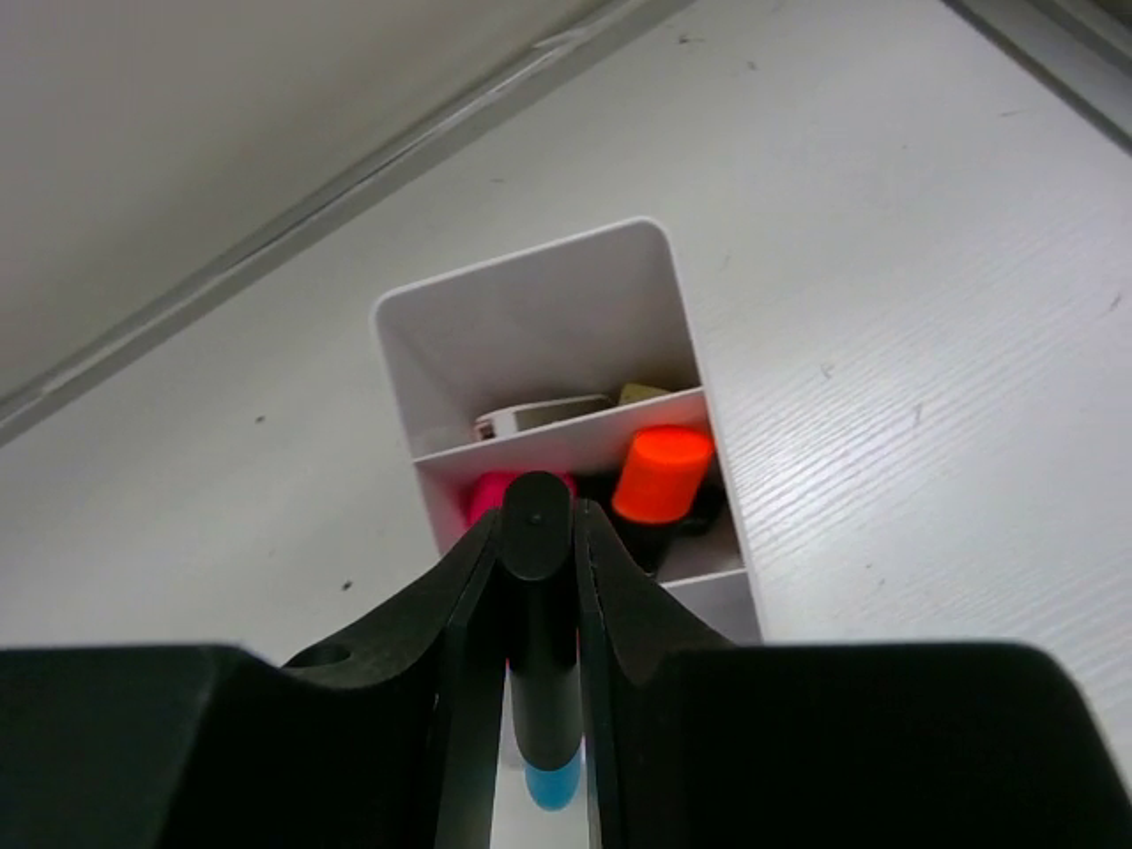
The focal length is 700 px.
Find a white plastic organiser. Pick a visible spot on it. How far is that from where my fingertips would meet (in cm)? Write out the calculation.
Where the fingertips would meet: at (544, 520), depth ~ 14.9 cm
White plastic organiser: at (579, 313), depth ~ 23.7 cm
Forward = object depth - fingertip depth = 23.7 - 14.9 = 8.8 cm
Right of the fingertips ~ 0.9 cm
Down from the fingertips ~ -5.8 cm
Straight-line distance = sqrt(forward**2 + right**2 + down**2) = sqrt(8.8**2 + 0.9**2 + (-5.8)**2) = 10.6 cm
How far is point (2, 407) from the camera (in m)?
0.451
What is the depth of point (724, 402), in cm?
31.8
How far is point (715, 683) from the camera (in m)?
0.032
